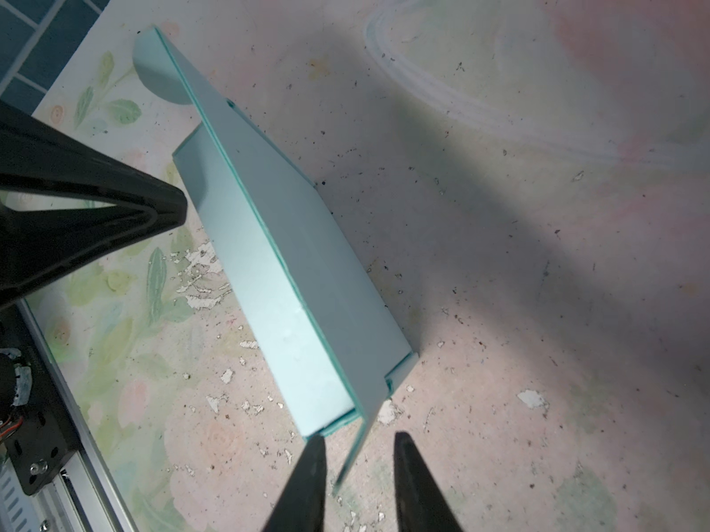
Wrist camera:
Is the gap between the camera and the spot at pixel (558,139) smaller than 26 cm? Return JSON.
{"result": true}
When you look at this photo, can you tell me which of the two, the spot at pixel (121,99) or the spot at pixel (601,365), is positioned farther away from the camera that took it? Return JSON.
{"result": "spot at pixel (121,99)"}
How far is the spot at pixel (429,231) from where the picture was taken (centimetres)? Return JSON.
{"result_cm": 21.9}
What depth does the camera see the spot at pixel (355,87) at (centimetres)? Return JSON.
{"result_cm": 25.4}
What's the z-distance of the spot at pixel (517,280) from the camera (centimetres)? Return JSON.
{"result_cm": 19.8}
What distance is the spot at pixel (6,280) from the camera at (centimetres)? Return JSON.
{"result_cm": 10.6}
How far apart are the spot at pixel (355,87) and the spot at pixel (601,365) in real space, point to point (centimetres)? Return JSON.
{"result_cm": 25.6}
